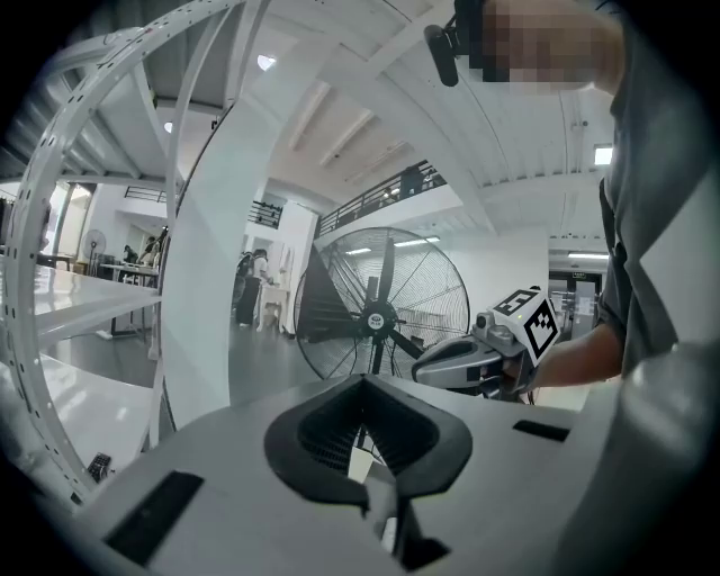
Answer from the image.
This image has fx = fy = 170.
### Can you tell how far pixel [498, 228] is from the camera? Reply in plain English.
About 250.0 cm from the camera.

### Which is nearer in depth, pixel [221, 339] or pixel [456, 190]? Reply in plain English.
Pixel [221, 339] is in front.

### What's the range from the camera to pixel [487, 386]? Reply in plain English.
Roughly 17.2 cm from the viewpoint.

